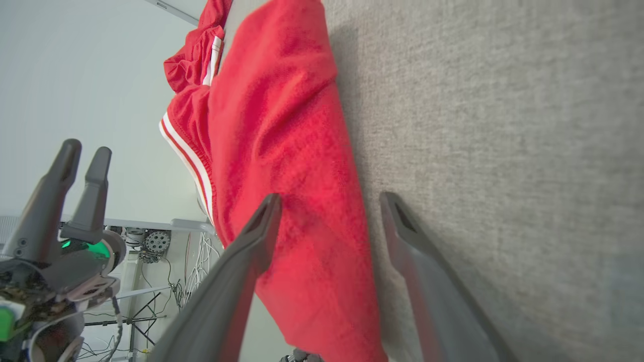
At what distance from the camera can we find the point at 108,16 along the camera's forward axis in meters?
0.966

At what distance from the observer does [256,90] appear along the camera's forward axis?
105 millimetres

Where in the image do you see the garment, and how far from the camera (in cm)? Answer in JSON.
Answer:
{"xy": [281, 125], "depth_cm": 10.3}

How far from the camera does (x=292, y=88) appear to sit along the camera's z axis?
0.097 metres

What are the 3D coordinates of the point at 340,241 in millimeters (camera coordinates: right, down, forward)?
(8, 25, 100)

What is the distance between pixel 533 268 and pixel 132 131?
1323 mm

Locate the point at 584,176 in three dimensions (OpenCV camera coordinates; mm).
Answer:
(60, -1, 54)

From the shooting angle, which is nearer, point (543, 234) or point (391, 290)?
point (543, 234)

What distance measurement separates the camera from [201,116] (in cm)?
19.5

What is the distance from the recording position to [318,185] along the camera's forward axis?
0.102 m

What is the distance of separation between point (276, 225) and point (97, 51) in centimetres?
133.7

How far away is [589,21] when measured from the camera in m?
0.053

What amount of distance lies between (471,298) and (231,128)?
0.363 feet

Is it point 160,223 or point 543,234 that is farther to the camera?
point 160,223

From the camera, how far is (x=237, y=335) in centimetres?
6.4

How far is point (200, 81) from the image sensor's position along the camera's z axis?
37.4 cm

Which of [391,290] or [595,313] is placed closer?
[595,313]

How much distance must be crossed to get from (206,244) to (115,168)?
56.7 cm
